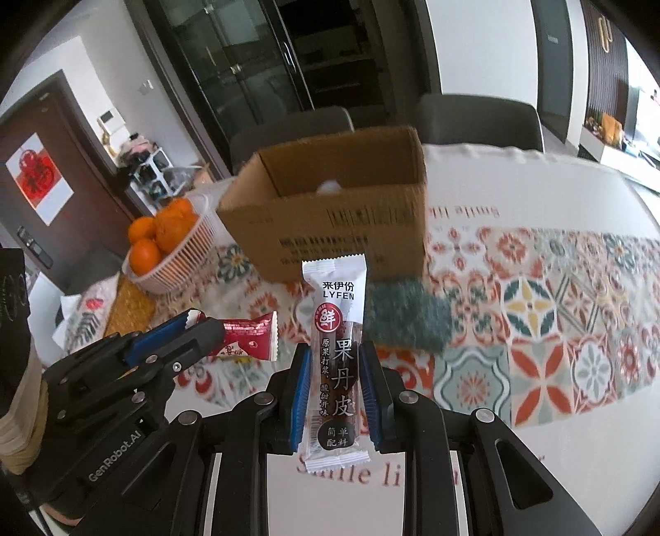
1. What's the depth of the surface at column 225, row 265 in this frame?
17.5 in
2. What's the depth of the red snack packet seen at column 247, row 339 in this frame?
5.6 in
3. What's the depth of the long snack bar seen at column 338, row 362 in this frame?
4.4 in
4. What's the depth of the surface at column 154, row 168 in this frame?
52.6 in
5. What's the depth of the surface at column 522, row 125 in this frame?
17.2 in
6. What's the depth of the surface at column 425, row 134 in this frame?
20.9 in
